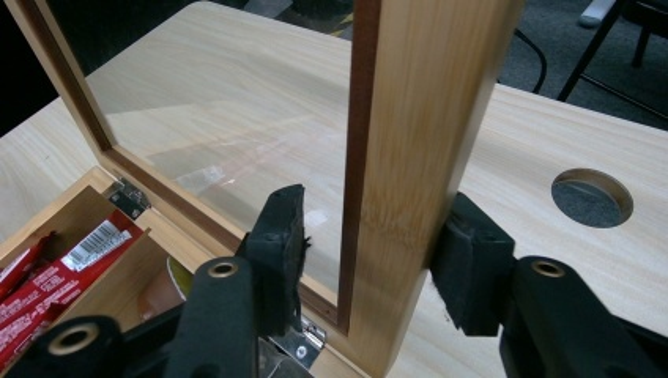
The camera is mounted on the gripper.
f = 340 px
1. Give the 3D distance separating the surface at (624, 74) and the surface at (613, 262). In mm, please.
1259 millimeters.
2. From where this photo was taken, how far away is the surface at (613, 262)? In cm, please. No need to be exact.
22 centimeters.
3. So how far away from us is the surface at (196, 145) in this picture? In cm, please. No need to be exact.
34 centimeters.
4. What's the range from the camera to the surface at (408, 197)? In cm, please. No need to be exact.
7 centimeters.
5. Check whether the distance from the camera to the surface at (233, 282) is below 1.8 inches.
No.
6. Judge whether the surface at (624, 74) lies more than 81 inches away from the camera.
No.
